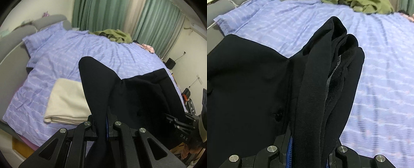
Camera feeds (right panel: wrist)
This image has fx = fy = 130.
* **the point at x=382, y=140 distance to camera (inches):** 14
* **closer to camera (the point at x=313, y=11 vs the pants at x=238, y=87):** pants at x=238, y=87
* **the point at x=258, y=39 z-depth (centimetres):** 67
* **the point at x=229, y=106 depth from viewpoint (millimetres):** 152
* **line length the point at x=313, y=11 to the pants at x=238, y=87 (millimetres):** 1086
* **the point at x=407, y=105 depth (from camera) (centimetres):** 40
